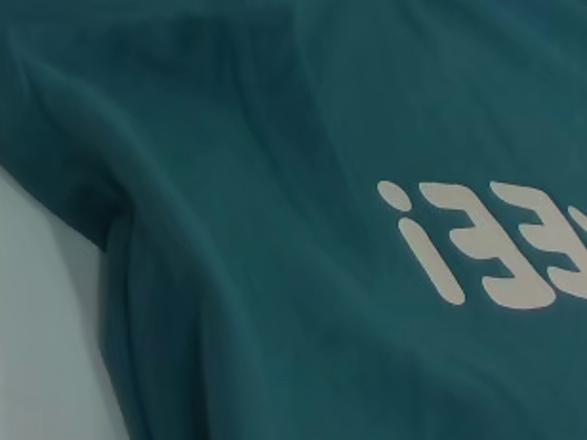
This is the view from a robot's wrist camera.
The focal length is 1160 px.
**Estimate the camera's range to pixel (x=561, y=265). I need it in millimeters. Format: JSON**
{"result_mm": 414}

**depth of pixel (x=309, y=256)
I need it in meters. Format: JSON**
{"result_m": 0.327}

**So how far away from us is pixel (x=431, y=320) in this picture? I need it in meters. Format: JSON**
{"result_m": 0.342}

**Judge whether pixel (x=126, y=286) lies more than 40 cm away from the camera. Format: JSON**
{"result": false}

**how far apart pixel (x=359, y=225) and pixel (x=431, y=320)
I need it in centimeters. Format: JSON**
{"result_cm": 3.8}

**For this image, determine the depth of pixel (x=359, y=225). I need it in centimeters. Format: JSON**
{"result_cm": 35.9}

